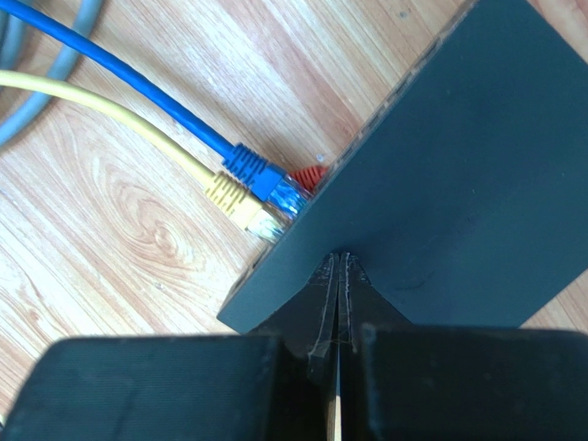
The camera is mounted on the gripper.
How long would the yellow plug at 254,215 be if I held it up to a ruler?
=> 3.5 centimetres
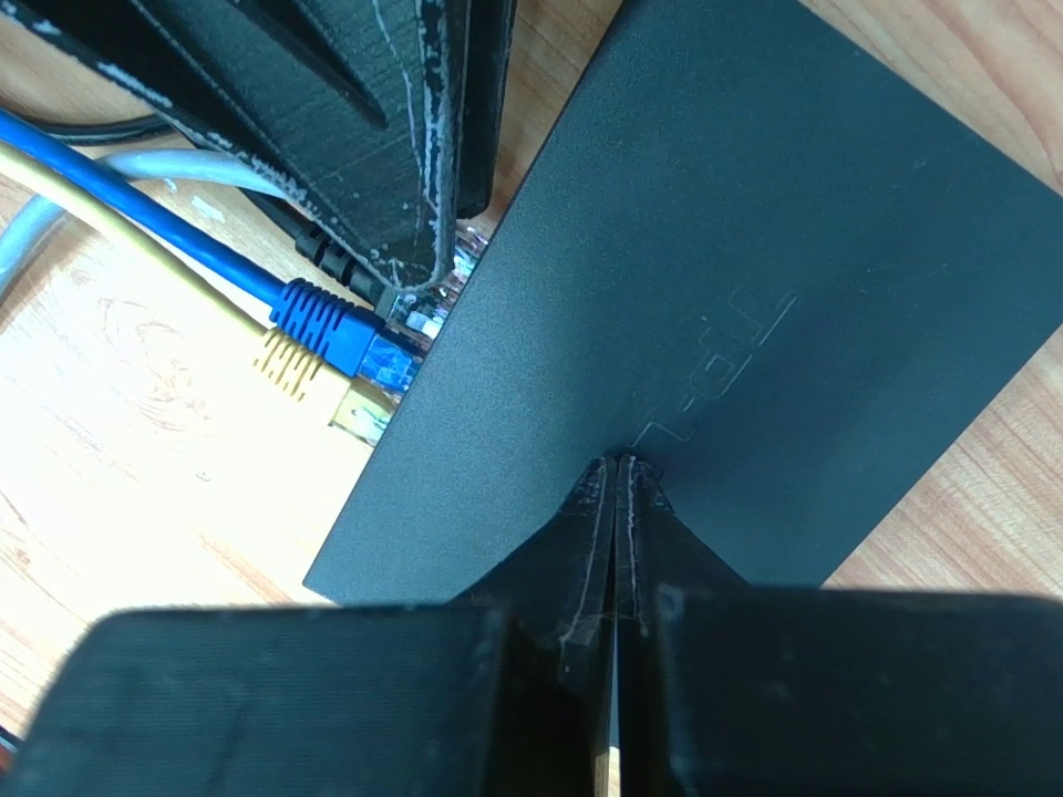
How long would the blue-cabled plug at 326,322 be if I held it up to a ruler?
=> 3.3 centimetres
